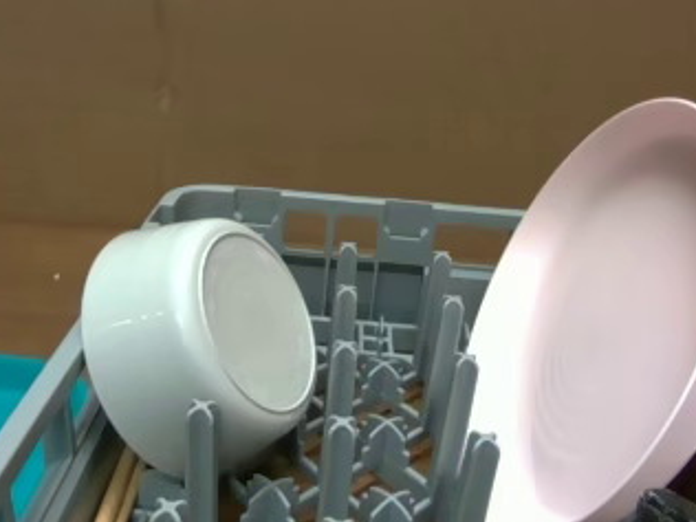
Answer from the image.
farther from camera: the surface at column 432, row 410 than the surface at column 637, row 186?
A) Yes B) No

A) Yes

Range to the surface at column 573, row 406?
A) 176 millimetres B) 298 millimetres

B) 298 millimetres

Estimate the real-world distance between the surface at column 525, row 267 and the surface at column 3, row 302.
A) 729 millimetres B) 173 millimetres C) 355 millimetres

C) 355 millimetres

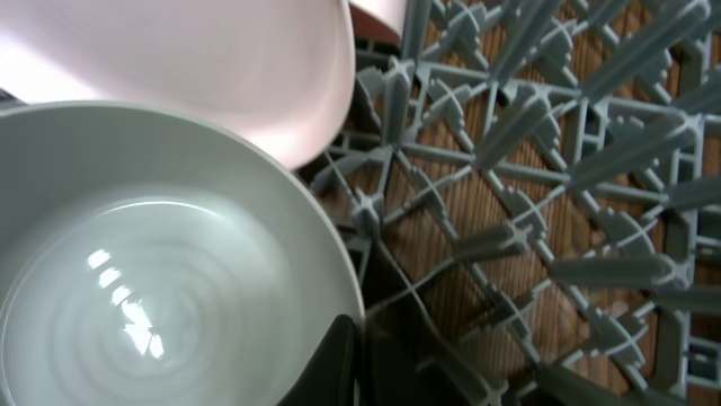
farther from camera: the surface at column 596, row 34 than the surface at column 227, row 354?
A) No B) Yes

B) Yes

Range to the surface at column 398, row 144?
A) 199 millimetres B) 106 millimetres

A) 199 millimetres

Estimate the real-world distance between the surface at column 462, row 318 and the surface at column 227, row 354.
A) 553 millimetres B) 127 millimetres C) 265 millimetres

B) 127 millimetres

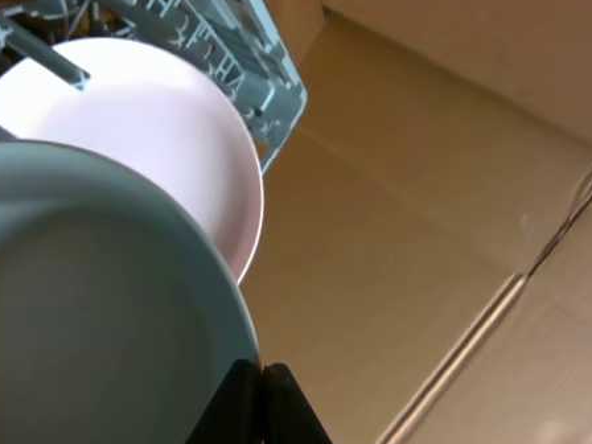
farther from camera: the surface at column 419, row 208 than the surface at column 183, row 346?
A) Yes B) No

A) Yes

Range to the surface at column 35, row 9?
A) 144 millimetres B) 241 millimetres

B) 241 millimetres

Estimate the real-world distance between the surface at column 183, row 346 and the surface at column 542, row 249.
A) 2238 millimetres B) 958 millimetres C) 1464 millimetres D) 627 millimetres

D) 627 millimetres

